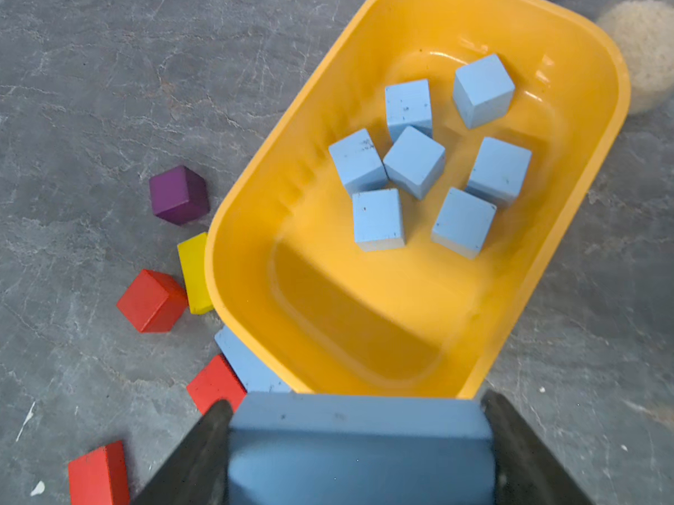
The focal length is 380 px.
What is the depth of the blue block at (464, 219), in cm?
21.6
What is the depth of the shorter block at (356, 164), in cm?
25.0
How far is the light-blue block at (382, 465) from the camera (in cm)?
8.1
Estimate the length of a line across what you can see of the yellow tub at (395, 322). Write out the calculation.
True size: about 16.5 cm
Edge pixels: (283, 116), (546, 264)
Size in pixels = sqrt((546 - 283)^2 + (264 - 116)^2) = 302 px
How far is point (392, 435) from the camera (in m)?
0.081
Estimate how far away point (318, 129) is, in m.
0.259
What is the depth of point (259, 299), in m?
0.238
